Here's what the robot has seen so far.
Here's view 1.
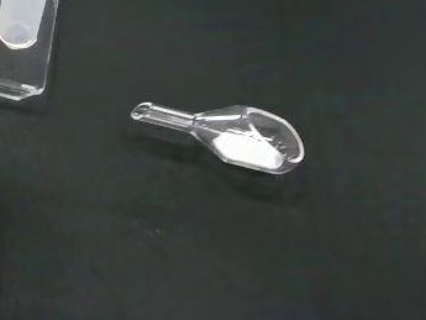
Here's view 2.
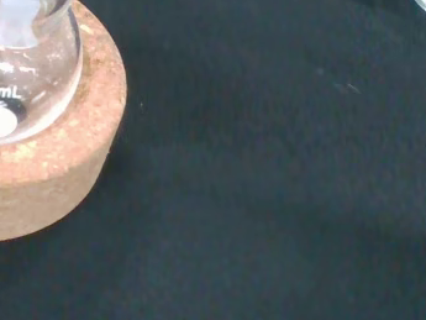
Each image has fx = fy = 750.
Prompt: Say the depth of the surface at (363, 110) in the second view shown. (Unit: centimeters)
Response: 28.6 cm

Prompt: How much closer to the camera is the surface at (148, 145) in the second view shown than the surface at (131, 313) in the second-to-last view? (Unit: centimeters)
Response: 12.5 cm

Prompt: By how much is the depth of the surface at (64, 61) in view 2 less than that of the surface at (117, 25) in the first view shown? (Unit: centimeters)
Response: 29.6 cm

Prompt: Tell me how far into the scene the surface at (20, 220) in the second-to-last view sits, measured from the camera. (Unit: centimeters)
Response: 37.3 cm

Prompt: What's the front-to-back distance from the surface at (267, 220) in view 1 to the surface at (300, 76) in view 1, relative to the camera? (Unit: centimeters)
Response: 9.3 cm

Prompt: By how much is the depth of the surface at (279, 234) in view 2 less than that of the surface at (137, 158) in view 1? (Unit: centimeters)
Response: 18.6 cm

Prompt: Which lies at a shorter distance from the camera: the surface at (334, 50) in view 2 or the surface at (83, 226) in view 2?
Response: the surface at (83, 226) in view 2

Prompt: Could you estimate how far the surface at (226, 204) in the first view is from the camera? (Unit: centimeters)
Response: 43.1 cm

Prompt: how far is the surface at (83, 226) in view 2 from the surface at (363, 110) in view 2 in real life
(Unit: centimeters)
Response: 12.3 cm

